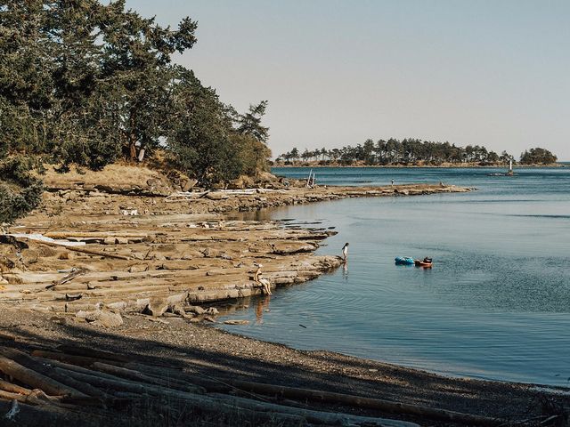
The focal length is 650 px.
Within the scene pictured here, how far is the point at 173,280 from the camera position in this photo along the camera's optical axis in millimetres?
27438

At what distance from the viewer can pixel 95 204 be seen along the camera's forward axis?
58.7 m

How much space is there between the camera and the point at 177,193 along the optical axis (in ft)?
227

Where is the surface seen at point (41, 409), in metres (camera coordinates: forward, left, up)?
(9.24, 3.45, -2.78)

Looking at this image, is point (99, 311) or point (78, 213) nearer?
point (99, 311)

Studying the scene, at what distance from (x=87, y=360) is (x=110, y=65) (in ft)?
112

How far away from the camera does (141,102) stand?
6894cm

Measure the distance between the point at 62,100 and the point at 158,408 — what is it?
79.9 ft

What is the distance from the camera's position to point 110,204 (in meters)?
59.3

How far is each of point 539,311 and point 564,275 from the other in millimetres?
10068

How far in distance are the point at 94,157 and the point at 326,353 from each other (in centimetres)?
1796

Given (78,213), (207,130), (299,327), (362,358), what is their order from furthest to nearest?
(207,130) → (78,213) → (299,327) → (362,358)

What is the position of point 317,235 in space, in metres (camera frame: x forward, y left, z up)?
(48.53, -2.42, -1.62)

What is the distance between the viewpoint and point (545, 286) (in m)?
32.0

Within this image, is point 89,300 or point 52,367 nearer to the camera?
point 52,367

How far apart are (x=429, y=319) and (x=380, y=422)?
15.2m

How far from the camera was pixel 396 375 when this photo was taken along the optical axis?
56.6 feet

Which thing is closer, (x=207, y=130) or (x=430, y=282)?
(x=430, y=282)

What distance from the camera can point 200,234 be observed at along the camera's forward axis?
43.1m

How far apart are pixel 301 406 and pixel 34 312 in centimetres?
1247

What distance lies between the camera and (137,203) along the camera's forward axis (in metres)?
61.4

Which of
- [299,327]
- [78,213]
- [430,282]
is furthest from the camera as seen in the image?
[78,213]

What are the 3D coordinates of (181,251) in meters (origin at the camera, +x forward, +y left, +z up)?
(35.09, 5.59, -2.04)
